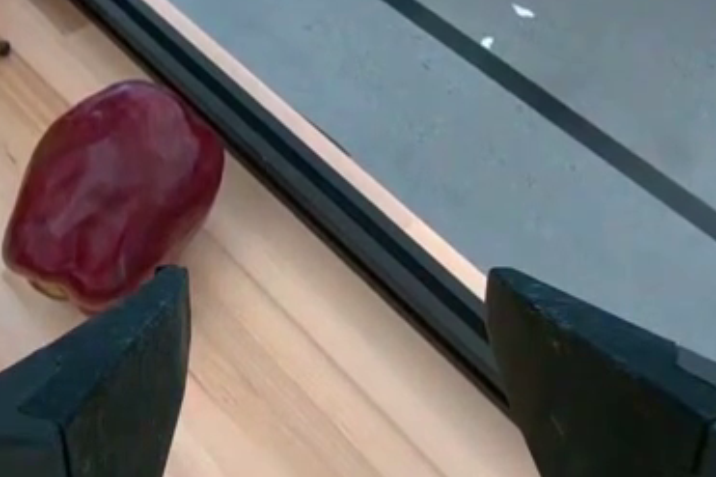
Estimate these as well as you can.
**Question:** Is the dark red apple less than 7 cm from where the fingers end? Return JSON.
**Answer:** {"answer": false}

